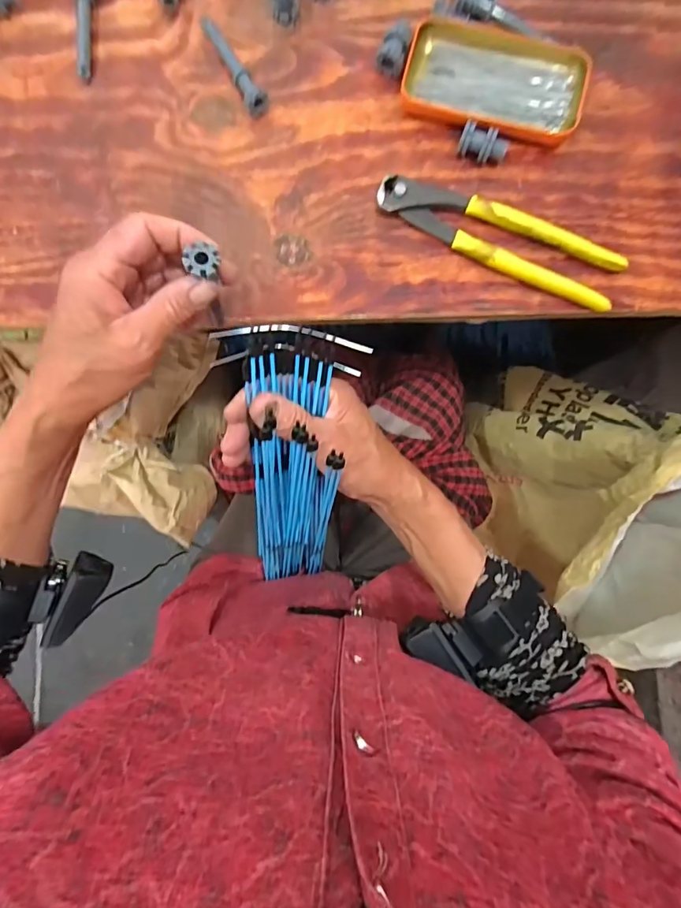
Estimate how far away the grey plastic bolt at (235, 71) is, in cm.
38.3
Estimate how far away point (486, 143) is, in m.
0.36
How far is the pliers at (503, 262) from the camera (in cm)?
37.0
